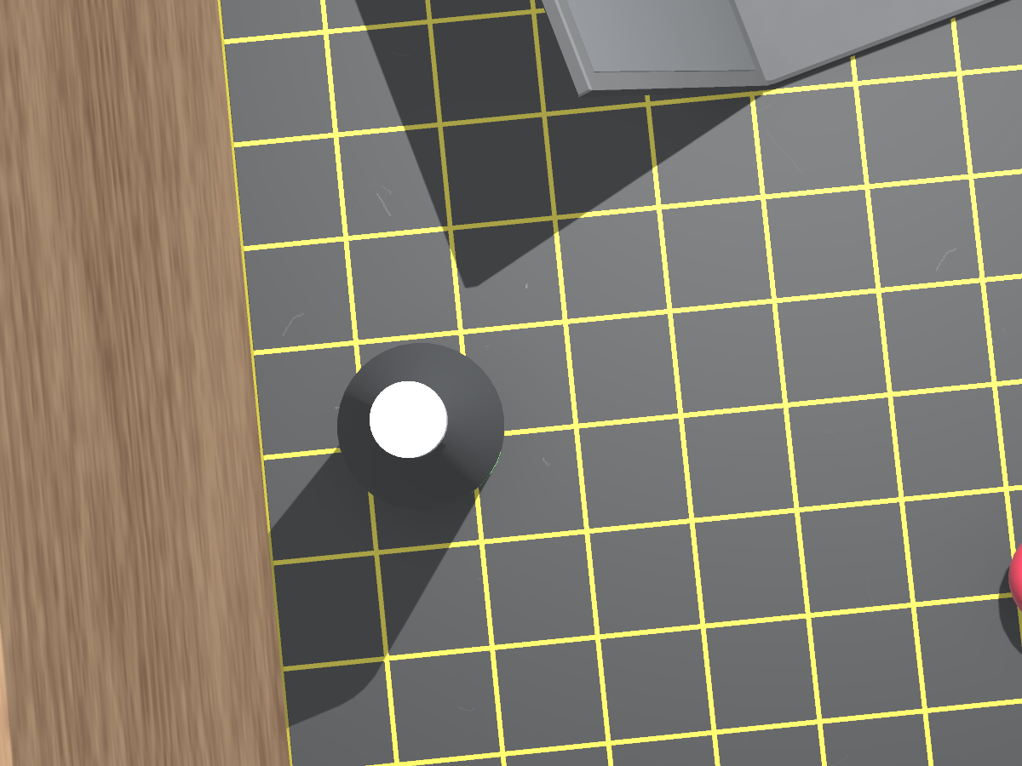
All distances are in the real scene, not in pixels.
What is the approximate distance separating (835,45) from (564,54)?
24.2 cm

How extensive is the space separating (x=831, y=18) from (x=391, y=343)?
0.304m

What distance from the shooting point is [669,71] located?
0.904m

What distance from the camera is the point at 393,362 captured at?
2.651 ft

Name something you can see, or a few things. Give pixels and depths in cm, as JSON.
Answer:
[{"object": "bottle", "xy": [421, 426], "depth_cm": 71.0}]

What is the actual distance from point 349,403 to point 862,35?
389 mm

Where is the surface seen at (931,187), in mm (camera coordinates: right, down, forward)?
(235, -109, 1019)

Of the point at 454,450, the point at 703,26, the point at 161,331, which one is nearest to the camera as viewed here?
the point at 454,450

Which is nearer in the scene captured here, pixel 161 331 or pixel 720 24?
pixel 720 24

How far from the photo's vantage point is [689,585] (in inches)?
39.68

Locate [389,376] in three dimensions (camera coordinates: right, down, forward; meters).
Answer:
(-0.053, -0.003, 0.795)

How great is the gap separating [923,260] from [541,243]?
0.214 m

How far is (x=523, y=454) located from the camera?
1011 mm

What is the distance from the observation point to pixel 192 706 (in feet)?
6.037

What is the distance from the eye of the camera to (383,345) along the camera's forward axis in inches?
39.89

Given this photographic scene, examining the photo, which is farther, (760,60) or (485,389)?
(760,60)

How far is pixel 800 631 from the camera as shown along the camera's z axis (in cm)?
100.7

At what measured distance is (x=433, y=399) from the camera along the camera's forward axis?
711 mm
